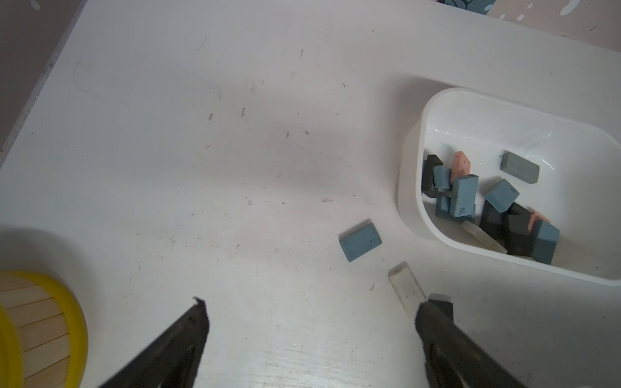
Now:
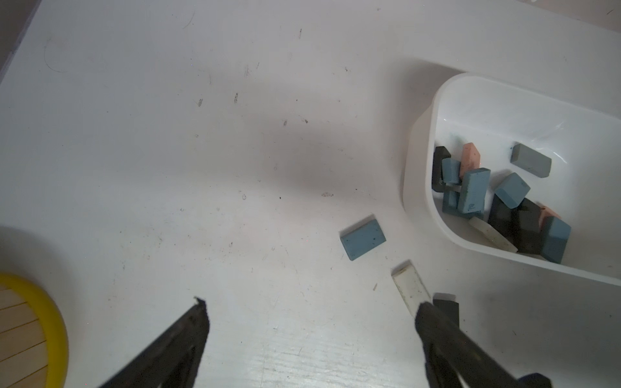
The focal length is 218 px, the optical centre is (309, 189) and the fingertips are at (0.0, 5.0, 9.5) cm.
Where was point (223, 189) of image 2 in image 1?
[230, 195]
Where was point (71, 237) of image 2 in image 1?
[92, 239]
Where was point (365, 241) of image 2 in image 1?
[362, 243]
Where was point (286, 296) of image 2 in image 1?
[288, 295]
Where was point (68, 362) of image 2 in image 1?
[87, 354]
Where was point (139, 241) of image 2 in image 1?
[154, 242]
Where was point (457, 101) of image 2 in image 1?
[447, 113]
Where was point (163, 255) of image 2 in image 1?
[175, 256]
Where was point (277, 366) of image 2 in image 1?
[280, 362]
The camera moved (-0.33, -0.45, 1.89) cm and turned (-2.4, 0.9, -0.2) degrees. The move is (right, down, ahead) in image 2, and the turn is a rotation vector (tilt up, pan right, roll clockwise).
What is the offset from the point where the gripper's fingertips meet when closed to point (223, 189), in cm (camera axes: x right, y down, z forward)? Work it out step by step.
Match in image 1: (230, 195)
Lens distortion: small
Without the rotation = (230, 195) rotated by (2.4, -0.9, 0.2) degrees = (226, 186)
Parallax in x = 226 - 223 = 3 px, too small to triangulate
Depth ≈ 23.6 cm
Right of the camera = (x - centre x) * depth / focal length = (223 - 309) * 23.6 / 218 = -9.3 cm
Down from the camera = (y - centre y) * depth / focal length = (189 - 189) * 23.6 / 218 = 0.0 cm
Offset = (right, down, depth) - fingertips = (-9.3, 0.0, 23.6) - (0.0, 5.0, 9.5) = (-9.3, -5.0, 14.1) cm
Is that point where the fingertips would close? no
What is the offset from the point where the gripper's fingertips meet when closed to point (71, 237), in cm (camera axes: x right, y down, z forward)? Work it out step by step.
Match in image 1: (92, 239)
Lens distortion: small
Without the rotation = (92, 239) rotated by (2.4, -0.9, 0.2) degrees = (87, 229)
Parallax in x = 87 - 71 = 16 px
Pixels from centre = 87 - 309 = -222 px
Depth = (focal length * move right - pixels from centre * move ahead) / parallax = (218 * (-0.33) - (-222) * 1.89) / 16 = (-71.94 - (-419.58)) / 16 = 347.64 / 16 = 21.7 cm
Right of the camera ≈ -23.8 cm
Down from the camera ≈ 4.5 cm
Offset = (right, down, depth) - fingertips = (-23.8, 4.5, 21.7) - (0.0, 5.0, 9.5) = (-23.8, -0.5, 12.2) cm
Is that point where the fingertips would close? no
